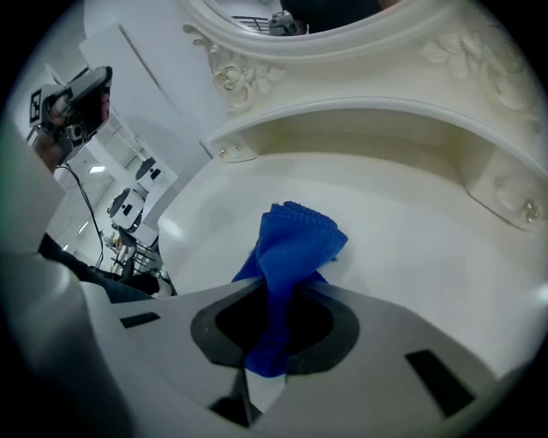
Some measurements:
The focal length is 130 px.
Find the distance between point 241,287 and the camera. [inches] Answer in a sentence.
The distance from the camera to point 241,287 is 3.2 in.
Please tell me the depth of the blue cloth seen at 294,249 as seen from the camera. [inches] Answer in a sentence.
Relative to the camera, the blue cloth seen at 294,249 sits at a depth of 3.8 in.
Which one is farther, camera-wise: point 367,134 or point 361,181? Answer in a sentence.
Looking at point 367,134 and point 361,181, the one further back is point 367,134.
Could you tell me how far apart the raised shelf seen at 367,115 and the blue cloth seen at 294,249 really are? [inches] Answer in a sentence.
The real-world distance between the raised shelf seen at 367,115 and the blue cloth seen at 294,249 is approximately 9.8 in.
